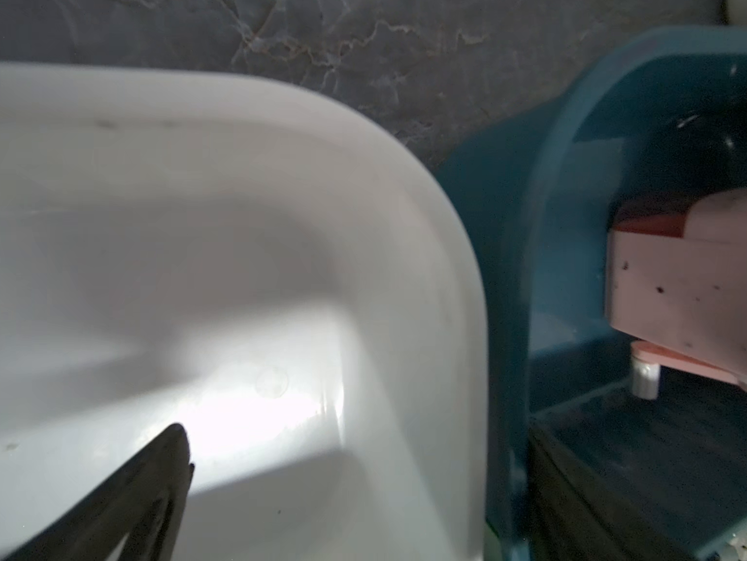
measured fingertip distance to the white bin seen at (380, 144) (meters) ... 0.08
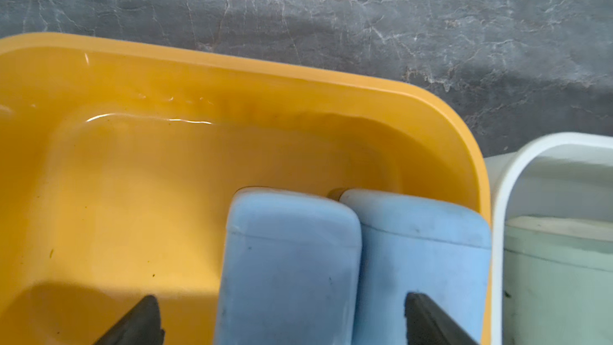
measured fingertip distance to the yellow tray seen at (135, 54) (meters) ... 0.11
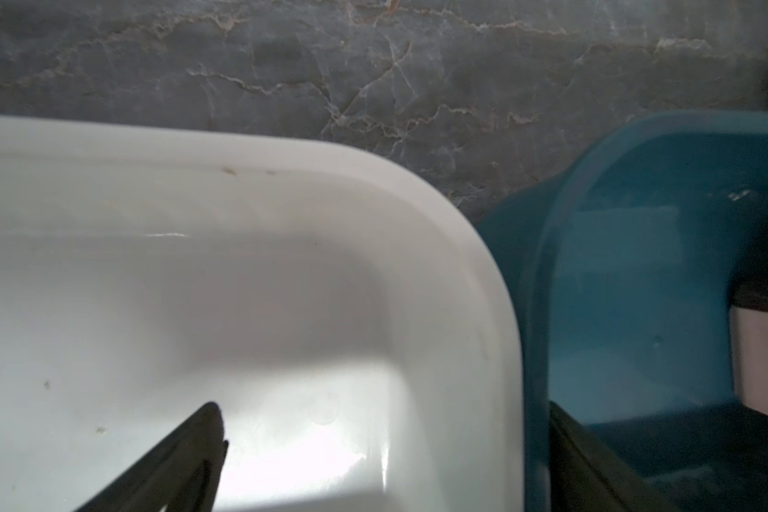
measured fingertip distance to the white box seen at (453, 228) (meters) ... 0.06
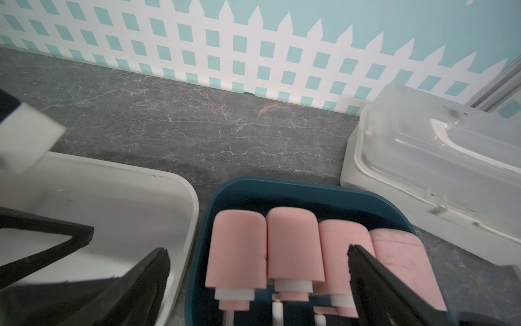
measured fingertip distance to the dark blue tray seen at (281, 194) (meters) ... 0.16
